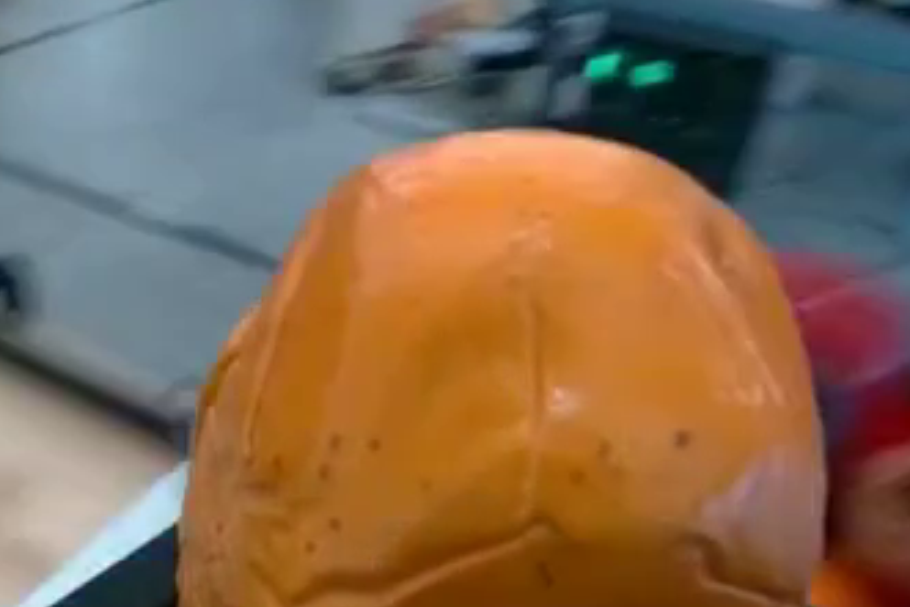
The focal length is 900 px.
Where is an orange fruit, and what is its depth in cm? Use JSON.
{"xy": [507, 520], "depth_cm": 6.1}
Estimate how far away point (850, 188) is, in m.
2.776
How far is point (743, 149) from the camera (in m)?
2.517
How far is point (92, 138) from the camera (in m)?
2.884
